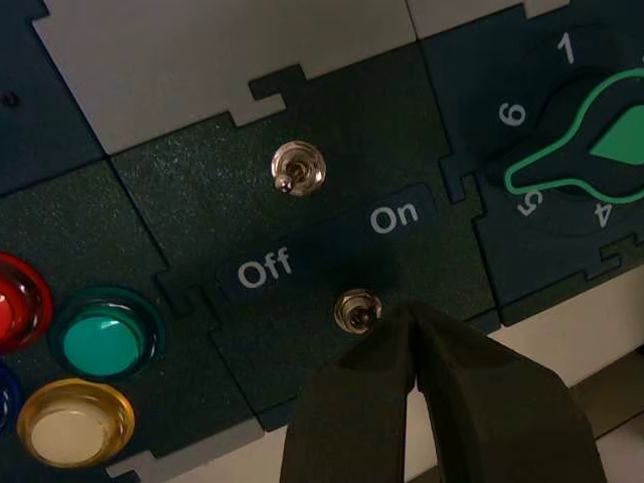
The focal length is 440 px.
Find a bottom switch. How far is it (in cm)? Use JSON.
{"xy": [357, 311], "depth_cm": 15.5}
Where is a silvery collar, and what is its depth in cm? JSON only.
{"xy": [297, 169], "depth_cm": 13.9}
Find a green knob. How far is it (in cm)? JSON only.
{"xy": [601, 151], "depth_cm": 13.8}
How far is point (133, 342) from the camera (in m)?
0.13
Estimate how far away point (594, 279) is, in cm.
17.5
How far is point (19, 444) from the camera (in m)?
0.14
